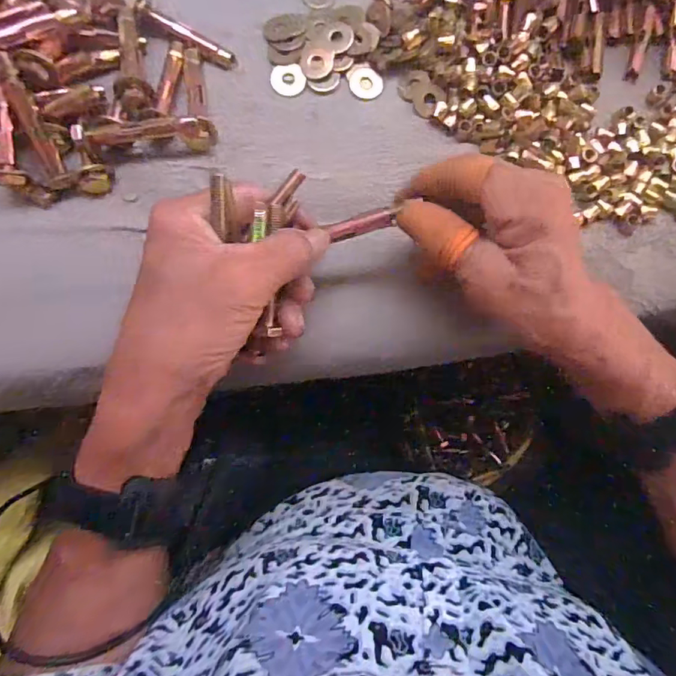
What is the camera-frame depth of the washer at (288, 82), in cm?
30.1
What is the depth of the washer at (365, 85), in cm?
30.8
